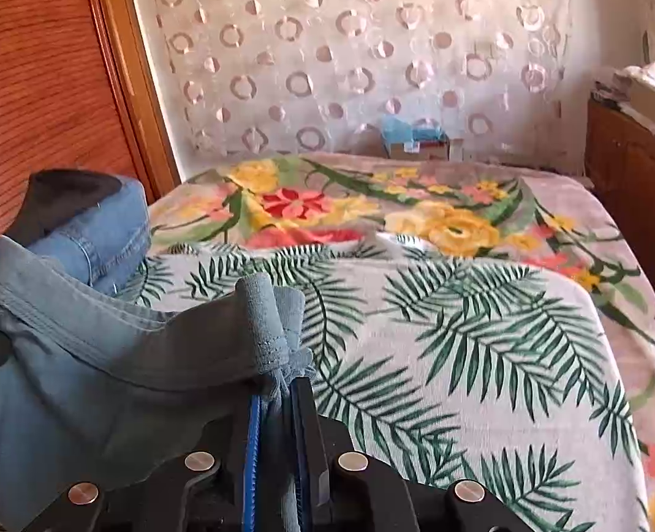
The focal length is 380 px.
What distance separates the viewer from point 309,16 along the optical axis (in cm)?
160.3

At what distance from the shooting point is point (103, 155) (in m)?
1.031

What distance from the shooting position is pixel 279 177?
1.250 m

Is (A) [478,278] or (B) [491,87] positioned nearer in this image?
(A) [478,278]

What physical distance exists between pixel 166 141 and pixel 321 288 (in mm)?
2132

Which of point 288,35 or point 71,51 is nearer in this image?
point 71,51

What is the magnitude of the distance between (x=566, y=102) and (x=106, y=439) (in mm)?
2127

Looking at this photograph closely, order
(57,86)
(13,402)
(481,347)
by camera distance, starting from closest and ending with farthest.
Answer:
(13,402), (481,347), (57,86)

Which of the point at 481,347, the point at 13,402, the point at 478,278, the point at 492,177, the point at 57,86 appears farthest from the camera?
the point at 492,177

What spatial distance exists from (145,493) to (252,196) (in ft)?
3.685

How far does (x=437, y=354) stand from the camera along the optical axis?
0.866ft

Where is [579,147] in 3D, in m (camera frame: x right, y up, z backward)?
(1.355, 0.639, -1.611)

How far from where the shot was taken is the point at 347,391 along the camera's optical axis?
24.4 cm

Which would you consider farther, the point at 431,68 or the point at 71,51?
the point at 431,68

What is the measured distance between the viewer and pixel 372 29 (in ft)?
5.234

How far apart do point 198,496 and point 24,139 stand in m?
1.086

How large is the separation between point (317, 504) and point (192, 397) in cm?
6.8

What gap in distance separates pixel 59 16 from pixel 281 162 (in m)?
0.931

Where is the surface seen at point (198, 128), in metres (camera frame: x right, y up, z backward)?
(-0.738, 0.826, -2.045)

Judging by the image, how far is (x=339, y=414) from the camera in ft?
0.751

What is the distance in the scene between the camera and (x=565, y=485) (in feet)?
0.530

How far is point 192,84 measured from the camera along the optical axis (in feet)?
6.219

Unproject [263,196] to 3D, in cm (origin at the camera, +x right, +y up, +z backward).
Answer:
(-19.8, 22.1, -116.7)
